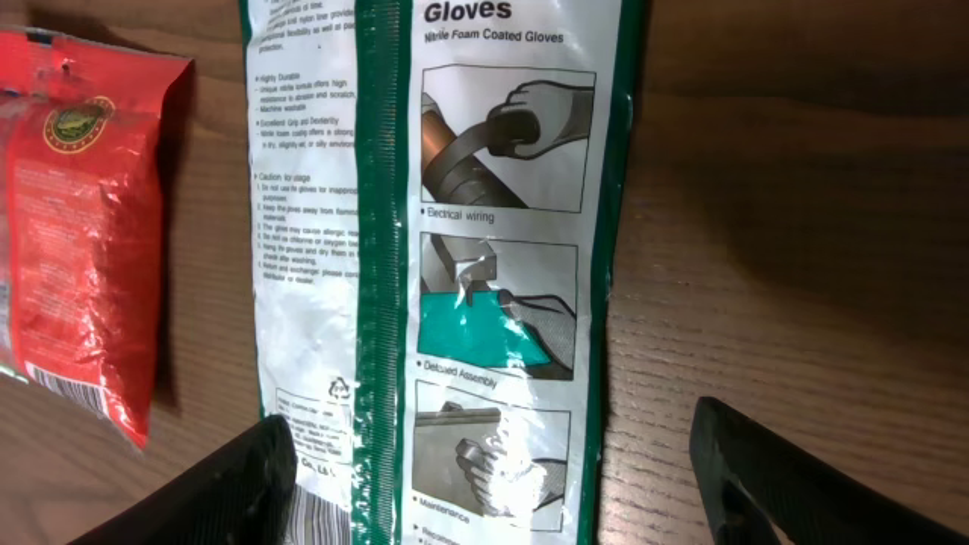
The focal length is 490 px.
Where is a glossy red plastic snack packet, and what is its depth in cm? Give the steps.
Location: (82, 88)
Edges: (56, 392), (94, 45)
Size in the image = sqrt((94 - 56)**2 + (392 - 45)**2) = 349 px
Actual size ~ 14.6 cm
Depth = focal length * actual size / size in the image = 490 * 14.6 / 349 = 20.5 cm
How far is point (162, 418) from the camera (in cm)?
22.7
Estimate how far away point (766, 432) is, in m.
0.078
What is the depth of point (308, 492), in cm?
18.1
